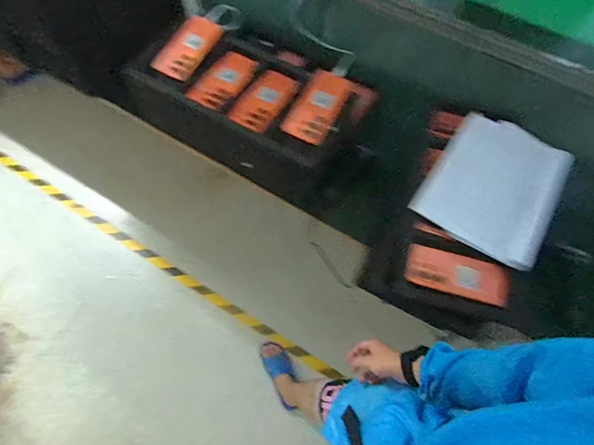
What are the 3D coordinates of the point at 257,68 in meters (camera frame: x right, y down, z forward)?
(-0.092, -0.360, 0.809)

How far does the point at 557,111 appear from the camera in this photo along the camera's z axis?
1030 millimetres

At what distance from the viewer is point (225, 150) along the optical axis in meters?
0.82

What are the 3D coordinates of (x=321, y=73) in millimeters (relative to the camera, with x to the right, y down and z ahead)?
(52, -320, 745)

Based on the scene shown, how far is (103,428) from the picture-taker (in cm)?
125.5

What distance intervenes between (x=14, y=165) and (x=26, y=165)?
0.180 feet

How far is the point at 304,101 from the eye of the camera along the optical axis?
73.7cm

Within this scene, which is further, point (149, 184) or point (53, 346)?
point (149, 184)

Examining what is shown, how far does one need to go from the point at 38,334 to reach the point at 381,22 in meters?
1.72

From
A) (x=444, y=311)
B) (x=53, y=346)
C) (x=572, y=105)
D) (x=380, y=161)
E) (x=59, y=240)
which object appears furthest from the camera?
(x=59, y=240)

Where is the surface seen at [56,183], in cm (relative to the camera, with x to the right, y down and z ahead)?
(-111.5, -17.9, 160.9)

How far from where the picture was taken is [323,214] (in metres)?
0.81

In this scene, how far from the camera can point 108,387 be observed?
1.33 meters

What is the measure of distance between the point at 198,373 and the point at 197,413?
0.449 feet

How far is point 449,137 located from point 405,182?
0.14 metres

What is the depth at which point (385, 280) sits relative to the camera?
2.165 ft

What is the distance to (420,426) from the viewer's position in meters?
0.51

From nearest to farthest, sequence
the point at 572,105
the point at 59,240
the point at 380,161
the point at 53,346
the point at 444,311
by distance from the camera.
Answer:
the point at 444,311 < the point at 380,161 < the point at 572,105 < the point at 53,346 < the point at 59,240

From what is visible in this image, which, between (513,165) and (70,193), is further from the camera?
(70,193)

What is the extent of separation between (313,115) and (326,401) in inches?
25.06

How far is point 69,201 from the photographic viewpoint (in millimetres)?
1589

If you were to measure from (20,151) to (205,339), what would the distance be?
1.27 meters

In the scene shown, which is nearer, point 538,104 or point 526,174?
point 526,174
